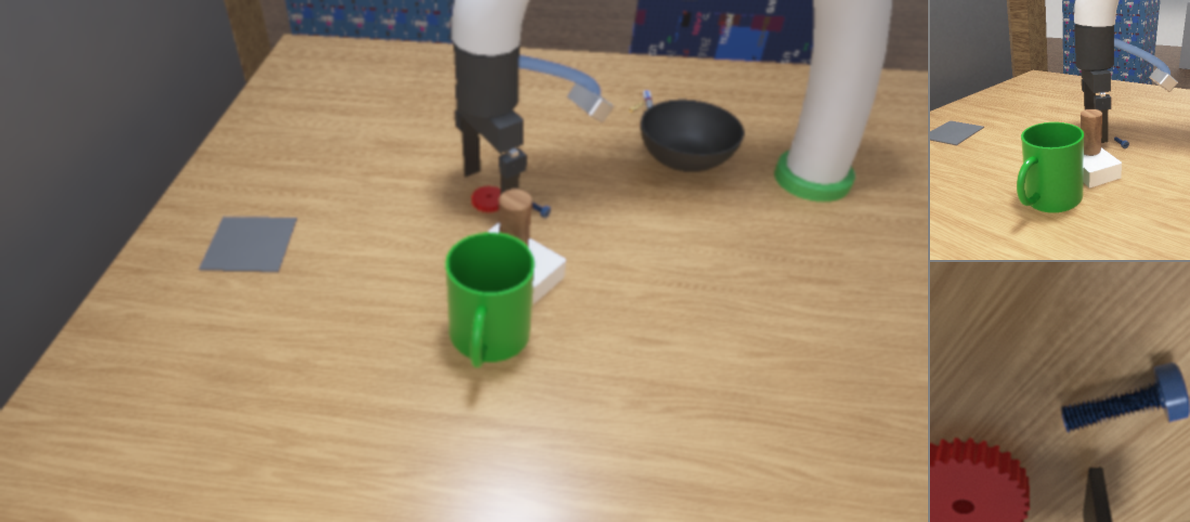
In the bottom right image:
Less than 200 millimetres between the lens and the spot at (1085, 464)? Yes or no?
yes
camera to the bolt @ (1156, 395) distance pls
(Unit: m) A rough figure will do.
Approximately 0.12 metres.
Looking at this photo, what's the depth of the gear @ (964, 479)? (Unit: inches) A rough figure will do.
Maybe 5 inches.
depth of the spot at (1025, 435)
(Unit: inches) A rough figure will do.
Depth: 5 inches.
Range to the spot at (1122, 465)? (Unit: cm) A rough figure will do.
Somewhere near 15 centimetres.
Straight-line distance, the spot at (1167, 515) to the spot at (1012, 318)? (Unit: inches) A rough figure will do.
I'd say 4 inches.
